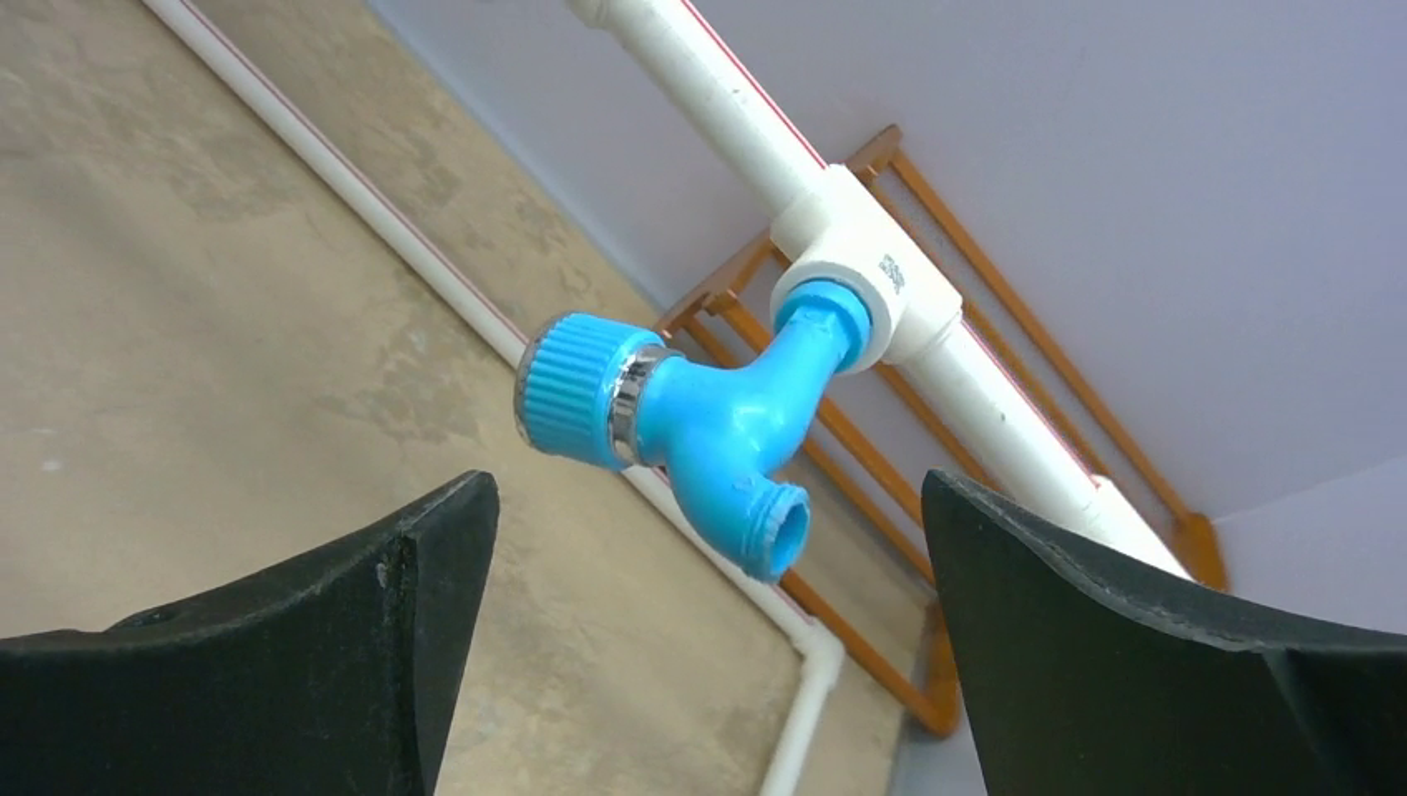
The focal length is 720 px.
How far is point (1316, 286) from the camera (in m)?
0.547
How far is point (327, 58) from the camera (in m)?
0.637
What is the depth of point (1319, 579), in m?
0.574
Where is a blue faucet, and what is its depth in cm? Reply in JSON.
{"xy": [623, 405], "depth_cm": 16.7}
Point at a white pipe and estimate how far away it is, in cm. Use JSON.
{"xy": [823, 654], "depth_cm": 64.7}
